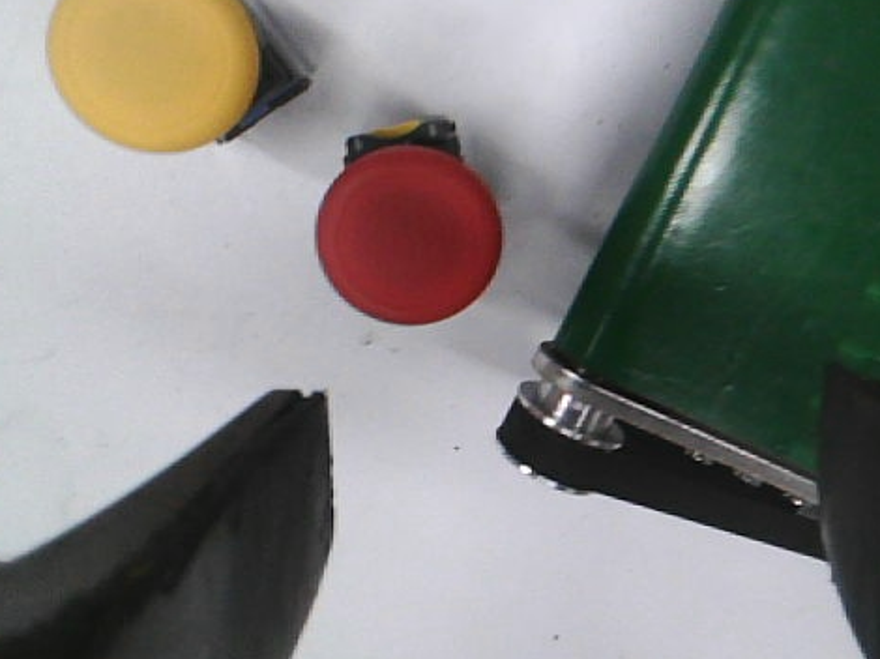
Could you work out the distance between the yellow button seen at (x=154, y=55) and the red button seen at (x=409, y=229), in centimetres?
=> 5.9
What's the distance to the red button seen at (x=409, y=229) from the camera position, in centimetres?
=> 19.2
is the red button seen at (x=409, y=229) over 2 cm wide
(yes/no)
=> yes
